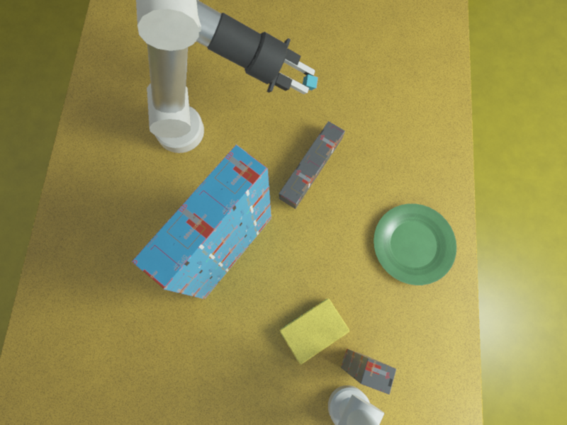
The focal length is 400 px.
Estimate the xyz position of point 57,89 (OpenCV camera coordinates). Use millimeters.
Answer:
(-957, -521, 1699)

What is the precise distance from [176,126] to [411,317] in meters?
0.60

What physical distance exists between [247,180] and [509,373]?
1.38m

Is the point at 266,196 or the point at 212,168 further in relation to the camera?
the point at 212,168

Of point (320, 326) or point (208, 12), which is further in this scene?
point (320, 326)

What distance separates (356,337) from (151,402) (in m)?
0.41

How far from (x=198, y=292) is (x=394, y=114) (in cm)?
58.4

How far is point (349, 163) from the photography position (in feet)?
2.91

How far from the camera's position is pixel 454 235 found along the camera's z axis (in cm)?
83.3

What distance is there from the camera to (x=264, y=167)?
22.14 inches

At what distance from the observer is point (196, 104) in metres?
0.92

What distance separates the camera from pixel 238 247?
0.76 m

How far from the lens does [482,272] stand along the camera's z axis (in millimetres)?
1526

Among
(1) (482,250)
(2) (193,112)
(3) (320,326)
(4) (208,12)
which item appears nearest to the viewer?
(4) (208,12)

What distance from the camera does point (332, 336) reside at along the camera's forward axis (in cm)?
76.4

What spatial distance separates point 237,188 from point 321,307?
0.34 meters

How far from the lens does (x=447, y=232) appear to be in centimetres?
83.6

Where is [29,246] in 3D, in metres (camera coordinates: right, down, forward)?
(-0.527, 0.070, 0.831)

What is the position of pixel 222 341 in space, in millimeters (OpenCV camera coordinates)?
(-121, 253, 789)

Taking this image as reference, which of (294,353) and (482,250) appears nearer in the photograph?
(294,353)

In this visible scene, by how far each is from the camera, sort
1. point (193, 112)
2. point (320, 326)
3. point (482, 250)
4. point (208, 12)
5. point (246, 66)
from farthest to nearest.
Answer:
point (482, 250) > point (193, 112) > point (320, 326) > point (246, 66) > point (208, 12)

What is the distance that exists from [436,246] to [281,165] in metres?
0.37

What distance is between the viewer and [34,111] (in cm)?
167.2
